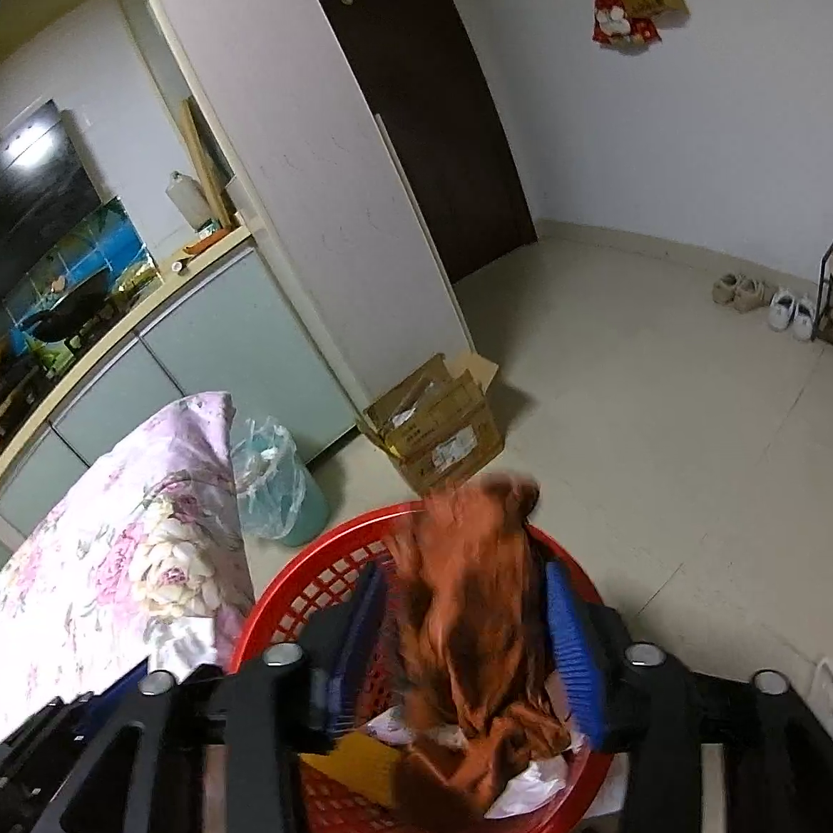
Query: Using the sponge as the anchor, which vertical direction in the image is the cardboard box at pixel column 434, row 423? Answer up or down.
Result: Up.
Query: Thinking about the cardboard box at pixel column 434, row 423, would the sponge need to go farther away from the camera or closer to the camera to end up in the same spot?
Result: Farther.
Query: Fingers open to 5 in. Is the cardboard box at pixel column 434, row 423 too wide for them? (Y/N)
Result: Y.
